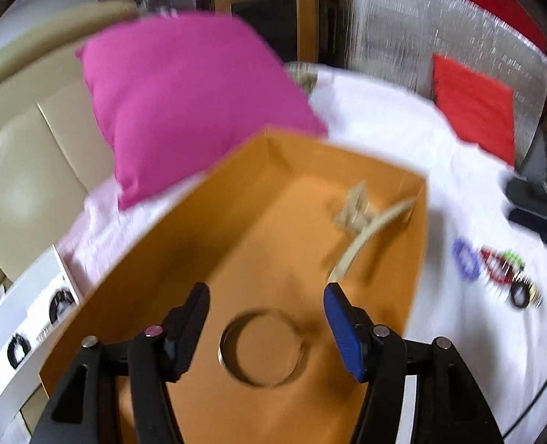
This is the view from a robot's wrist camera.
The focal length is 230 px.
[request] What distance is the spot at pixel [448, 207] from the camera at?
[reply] 25 cm.
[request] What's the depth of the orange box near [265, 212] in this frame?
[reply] 25 cm.
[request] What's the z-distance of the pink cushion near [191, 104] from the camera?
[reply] 25 cm.
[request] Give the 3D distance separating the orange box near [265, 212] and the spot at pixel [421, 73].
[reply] 96 cm.
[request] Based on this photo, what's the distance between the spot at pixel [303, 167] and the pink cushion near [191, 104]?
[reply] 17 cm.
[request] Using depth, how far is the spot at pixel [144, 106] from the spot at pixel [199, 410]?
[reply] 33 cm.
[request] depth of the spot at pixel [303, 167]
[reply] 28 cm.
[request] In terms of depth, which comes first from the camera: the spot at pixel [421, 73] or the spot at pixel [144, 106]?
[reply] The spot at pixel [144, 106].
